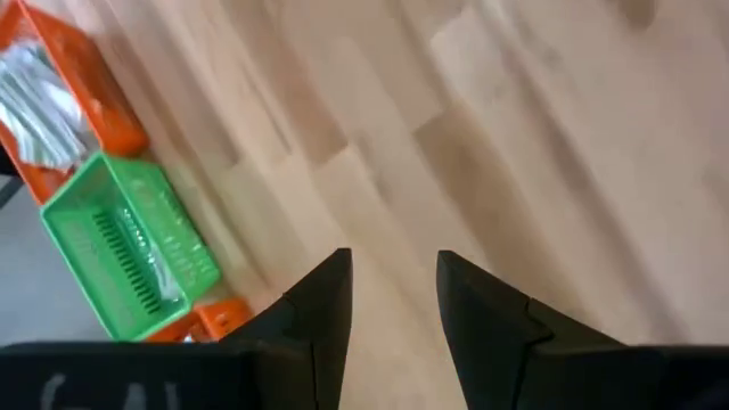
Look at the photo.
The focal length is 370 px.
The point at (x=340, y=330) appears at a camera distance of 0.080 meters.
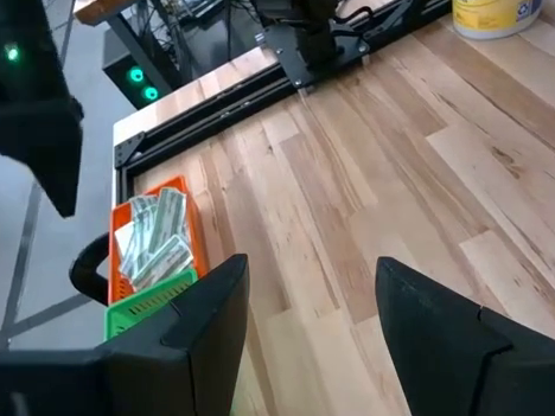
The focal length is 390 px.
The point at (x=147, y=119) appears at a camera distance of 0.714 meters.
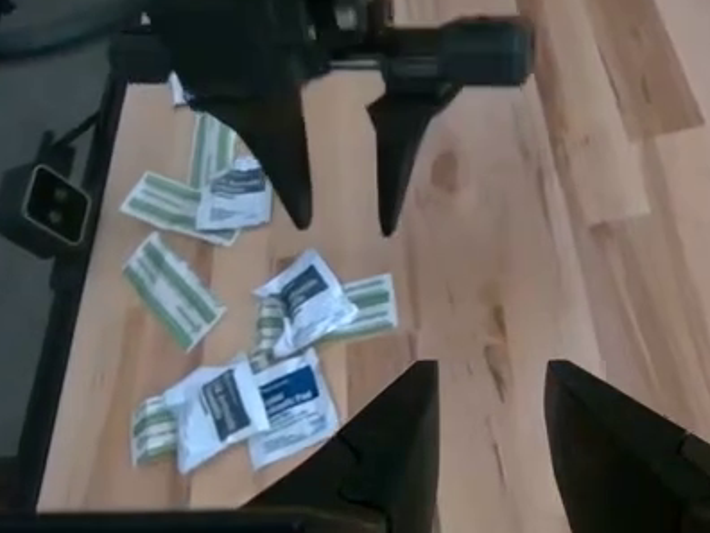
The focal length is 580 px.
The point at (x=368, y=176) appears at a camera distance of 0.372 meters.
